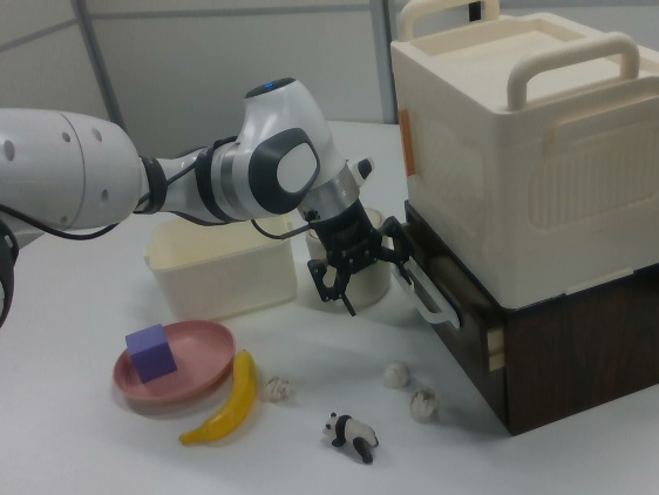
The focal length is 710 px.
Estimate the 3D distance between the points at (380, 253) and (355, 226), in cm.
6.7
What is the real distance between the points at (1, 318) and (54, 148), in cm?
15.0
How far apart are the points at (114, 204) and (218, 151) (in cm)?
21.6
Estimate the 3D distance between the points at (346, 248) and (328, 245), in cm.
2.5
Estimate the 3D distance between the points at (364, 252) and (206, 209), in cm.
22.9
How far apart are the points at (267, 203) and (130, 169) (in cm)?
19.2
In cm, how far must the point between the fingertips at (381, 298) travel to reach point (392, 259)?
6.8
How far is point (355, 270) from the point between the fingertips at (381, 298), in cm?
7.0
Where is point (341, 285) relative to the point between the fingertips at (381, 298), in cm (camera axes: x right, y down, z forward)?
-5.7, -1.9, -4.0
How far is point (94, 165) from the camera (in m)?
0.62
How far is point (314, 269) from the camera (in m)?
0.99
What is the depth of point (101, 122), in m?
0.65
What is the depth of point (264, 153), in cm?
80.9
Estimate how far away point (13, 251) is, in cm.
56.9
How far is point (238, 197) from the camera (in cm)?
82.3
